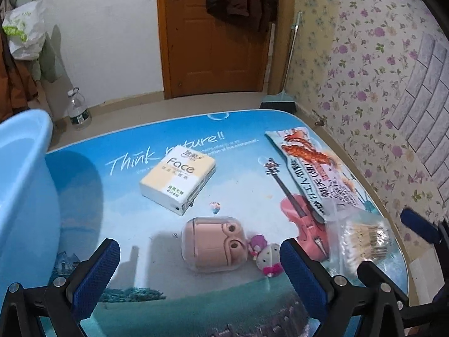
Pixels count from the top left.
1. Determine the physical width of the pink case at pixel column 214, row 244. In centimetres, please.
4.8 cm.
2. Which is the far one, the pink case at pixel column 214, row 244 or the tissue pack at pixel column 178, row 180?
The tissue pack.
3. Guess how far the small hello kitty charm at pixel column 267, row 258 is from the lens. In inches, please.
4.9 in.
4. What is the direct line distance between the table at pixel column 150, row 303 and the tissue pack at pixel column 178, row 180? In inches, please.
4.1 in.
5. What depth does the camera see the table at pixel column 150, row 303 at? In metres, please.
0.117 m.
